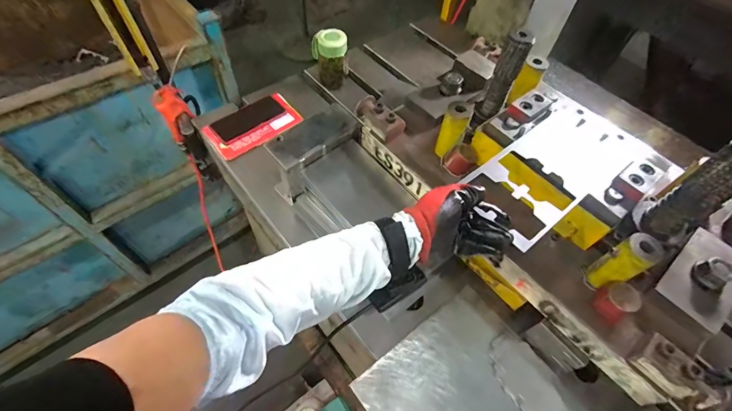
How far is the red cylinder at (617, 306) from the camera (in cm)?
46.7
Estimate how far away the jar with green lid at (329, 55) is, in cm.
85.6
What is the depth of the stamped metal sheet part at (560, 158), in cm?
50.7
